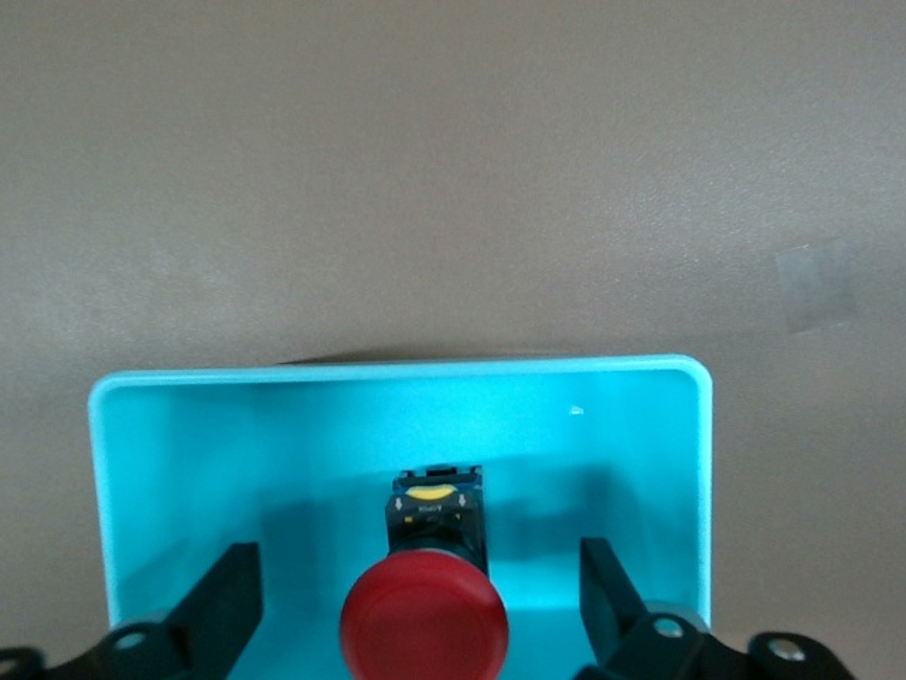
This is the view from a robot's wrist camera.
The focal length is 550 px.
How far are you from the yellow button at (439,492)? Measure from the fingertips. (Unit: inches) No need to be exact. Answer: 1 inch
Under 0.9 inches from my fingertips to the red button at (422,615)? (Y/N) Answer: N
